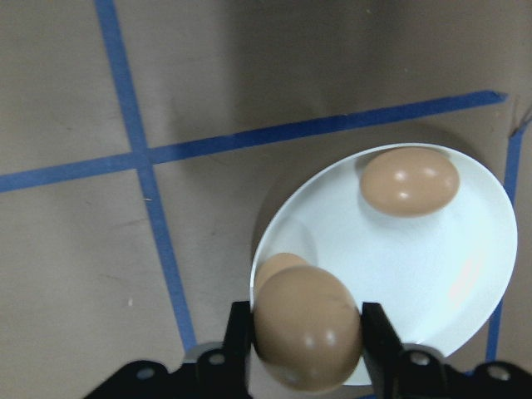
1. Do you know how wide the brown egg at (409, 180) is in cm? Round it. Answer in a sentence.
The brown egg at (409, 180) measures 4 cm across.
